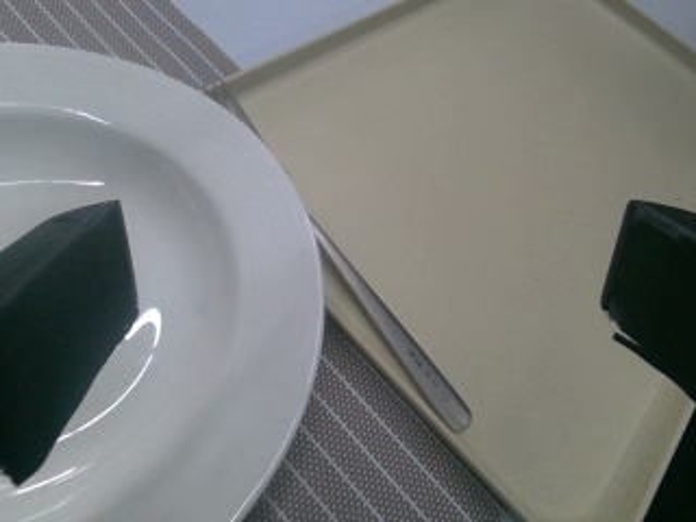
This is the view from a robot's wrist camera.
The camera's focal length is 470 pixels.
camera-to-pixel 303,436 distance (cm): 18.1
spatial distance pixel 455,342 to pixel 499,140 (cm): 13.7
3D dist pixel 290,83 to pixel 303,436 (cm): 18.7
distance from camera to pixel 455,342 (cm): 21.4
